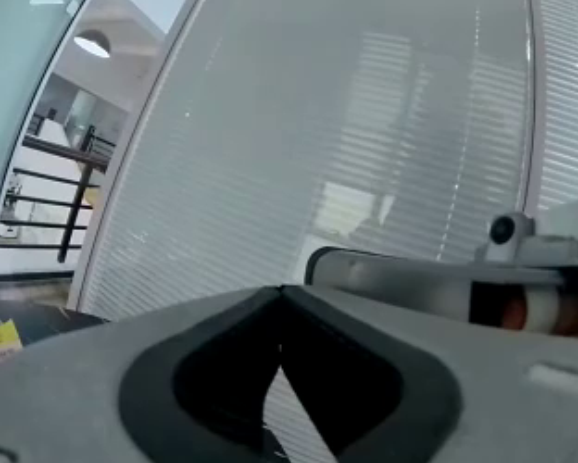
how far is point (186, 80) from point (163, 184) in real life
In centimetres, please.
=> Close to 32.2 cm.
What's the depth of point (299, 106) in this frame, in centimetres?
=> Close to 61.0 cm.
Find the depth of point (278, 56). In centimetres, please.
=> I'd estimate 63.0 cm.
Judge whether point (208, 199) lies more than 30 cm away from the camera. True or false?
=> True.
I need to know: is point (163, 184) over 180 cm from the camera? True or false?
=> False.
